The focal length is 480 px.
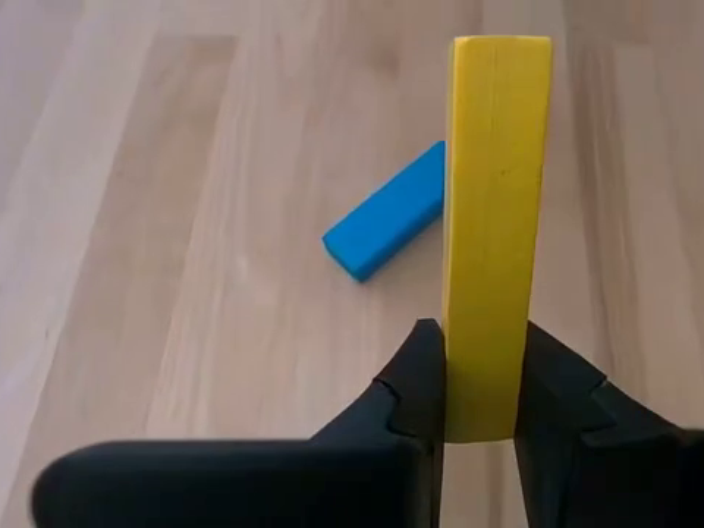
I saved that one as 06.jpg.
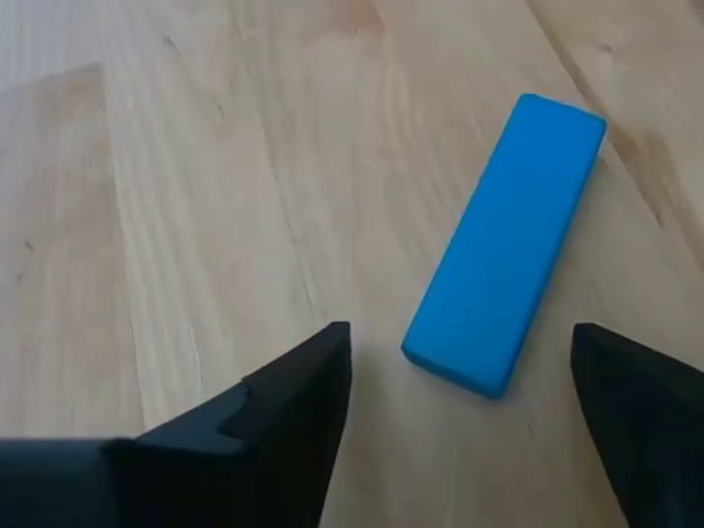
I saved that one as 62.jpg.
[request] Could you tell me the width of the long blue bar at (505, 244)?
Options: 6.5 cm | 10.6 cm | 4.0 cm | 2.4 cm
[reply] 2.4 cm
